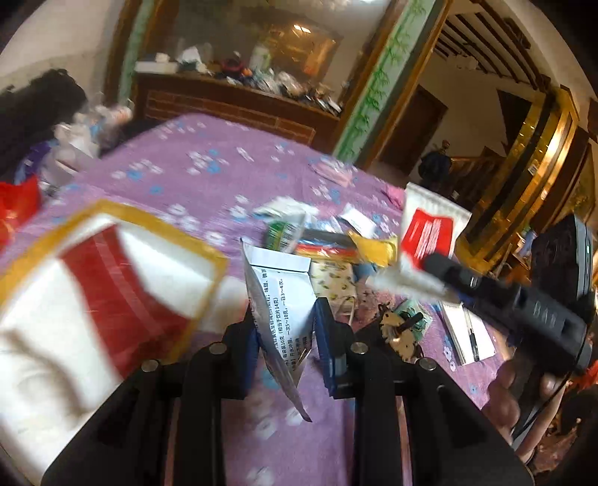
[INFO] camera-to-purple flowered cloth at pixel (x=209, y=161) distance: 41 centimeters
[INFO] the cluttered wooden cabinet at pixel (x=232, y=97) rearward offset from the silver-white sachet at pixel (x=280, y=295): 83 centimeters
[INFO] distance camera to the keychain at pixel (x=396, y=325): 20 centimeters
[INFO] distance from camera to point (x=152, y=355): 14 centimeters
[INFO] larger camera distance point (x=151, y=265) or point (x=363, y=263): Point (x=363, y=263)
[INFO] point (x=382, y=134) distance to camera: 113 centimeters
[INFO] measured distance the keychain at pixel (x=396, y=325) to the cluttered wooden cabinet at pixel (x=232, y=97): 116 centimeters
